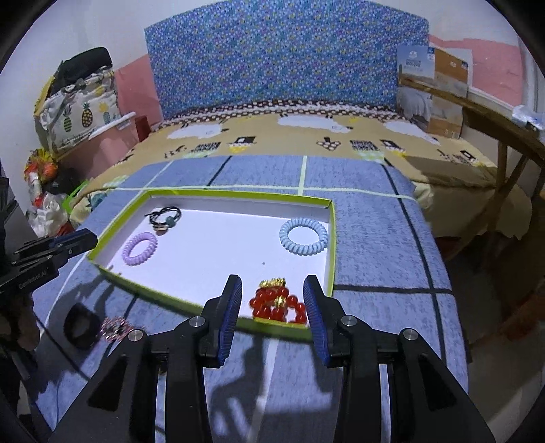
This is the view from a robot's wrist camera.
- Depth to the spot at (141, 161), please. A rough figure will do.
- Depth: 67 centimeters.
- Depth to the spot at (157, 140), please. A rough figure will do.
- Depth: 87 centimeters.
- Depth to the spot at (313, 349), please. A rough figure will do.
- Depth: 14 centimeters.
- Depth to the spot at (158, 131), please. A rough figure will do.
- Depth: 103 centimeters.
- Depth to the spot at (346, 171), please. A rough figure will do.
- Depth: 35 centimeters.
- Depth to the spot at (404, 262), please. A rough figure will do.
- Depth: 19 centimeters.
